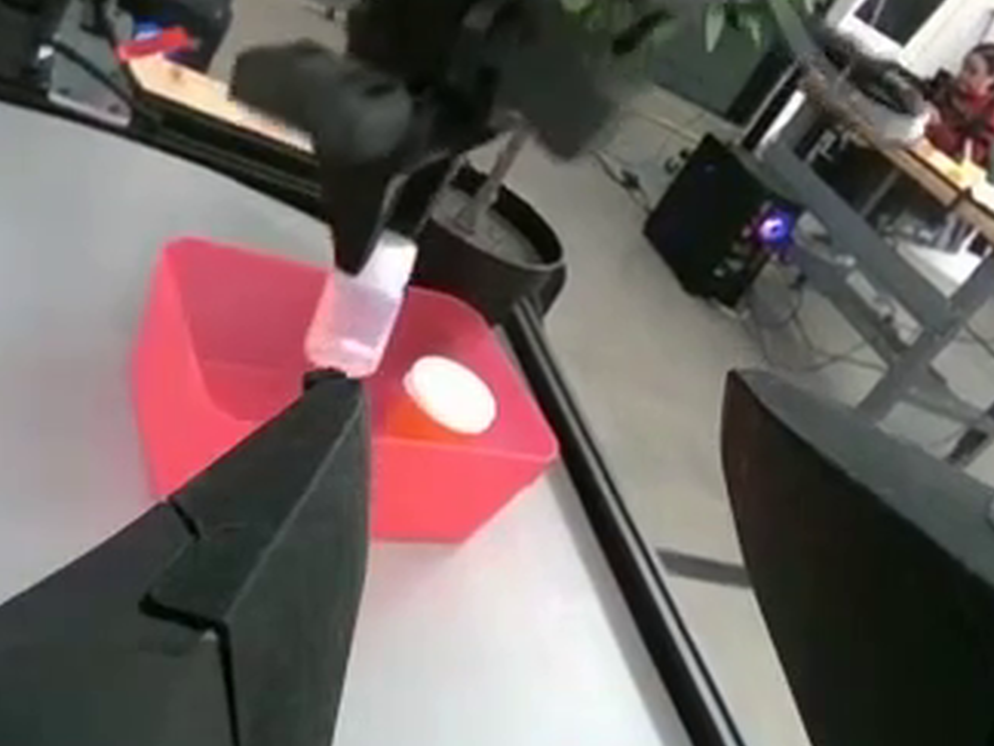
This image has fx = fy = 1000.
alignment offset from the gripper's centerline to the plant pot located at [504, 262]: 0.1 in right; 5.6 in down
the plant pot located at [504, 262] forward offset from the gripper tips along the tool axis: 16.3 in
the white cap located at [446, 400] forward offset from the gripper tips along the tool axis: 12.3 in
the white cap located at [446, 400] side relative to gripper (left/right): left
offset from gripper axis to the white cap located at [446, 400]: 1.0 in left; 6.7 in down
